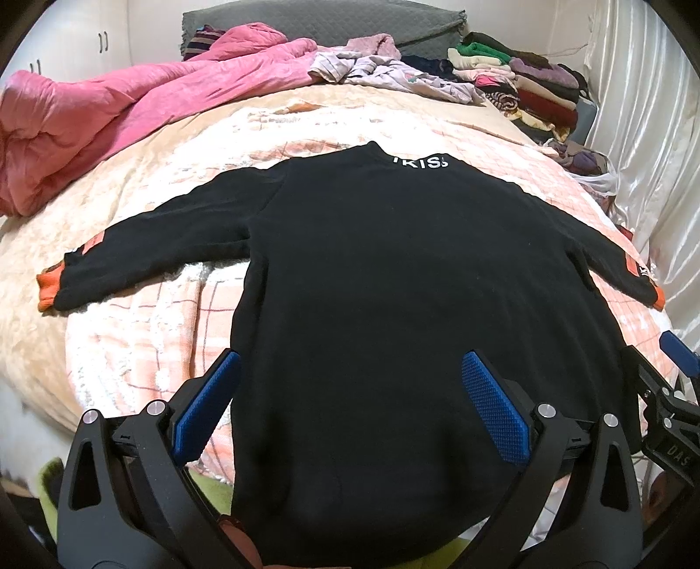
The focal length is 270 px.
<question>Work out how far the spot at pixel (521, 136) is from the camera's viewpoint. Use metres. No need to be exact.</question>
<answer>~0.69 metres</answer>
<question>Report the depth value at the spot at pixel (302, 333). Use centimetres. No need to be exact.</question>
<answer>~19 centimetres</answer>
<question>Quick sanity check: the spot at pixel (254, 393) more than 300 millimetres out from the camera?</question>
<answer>No</answer>
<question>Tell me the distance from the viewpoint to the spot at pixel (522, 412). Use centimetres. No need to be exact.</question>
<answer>~7 centimetres</answer>
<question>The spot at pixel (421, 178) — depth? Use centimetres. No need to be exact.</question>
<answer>~34 centimetres</answer>
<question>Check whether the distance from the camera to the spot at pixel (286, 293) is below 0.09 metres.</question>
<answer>No</answer>
